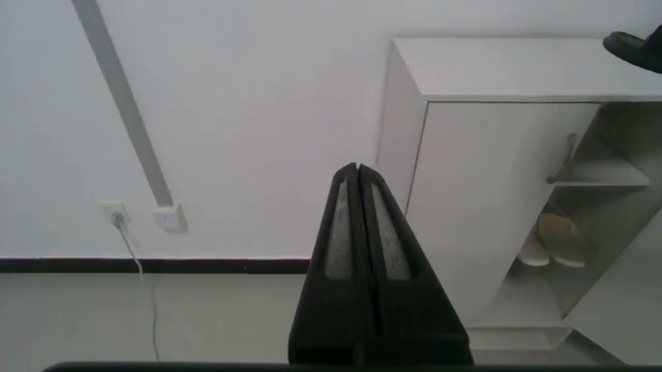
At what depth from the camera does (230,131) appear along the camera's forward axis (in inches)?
28.64

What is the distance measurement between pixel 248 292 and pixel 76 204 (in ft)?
1.66

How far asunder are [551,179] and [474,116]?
18.0 centimetres

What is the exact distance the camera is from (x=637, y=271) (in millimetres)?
634

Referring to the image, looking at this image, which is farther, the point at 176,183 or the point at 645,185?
the point at 176,183

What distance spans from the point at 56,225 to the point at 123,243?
0.17m

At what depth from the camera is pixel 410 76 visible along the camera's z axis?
0.46 meters

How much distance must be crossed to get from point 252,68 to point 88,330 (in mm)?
842

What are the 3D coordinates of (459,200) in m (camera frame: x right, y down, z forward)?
(0.198, 0.017, 0.516)

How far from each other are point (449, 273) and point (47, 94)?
0.87m

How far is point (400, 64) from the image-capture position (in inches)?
20.54

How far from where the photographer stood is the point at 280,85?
2.183 ft

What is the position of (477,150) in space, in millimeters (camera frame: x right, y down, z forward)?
(199, -53, 456)

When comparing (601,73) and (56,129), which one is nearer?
(601,73)

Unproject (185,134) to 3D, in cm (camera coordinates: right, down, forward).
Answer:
(-31.1, -11.8, 73.2)

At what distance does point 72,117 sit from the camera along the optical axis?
0.71m

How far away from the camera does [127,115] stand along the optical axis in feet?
2.25

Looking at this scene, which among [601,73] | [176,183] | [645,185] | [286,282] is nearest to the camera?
[601,73]

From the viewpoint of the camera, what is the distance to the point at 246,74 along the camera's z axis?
651 mm

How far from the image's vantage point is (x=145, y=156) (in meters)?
0.75

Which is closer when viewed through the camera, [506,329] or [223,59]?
[223,59]

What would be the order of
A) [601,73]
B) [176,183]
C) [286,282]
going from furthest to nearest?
[286,282], [176,183], [601,73]

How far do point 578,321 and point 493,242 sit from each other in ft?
1.29
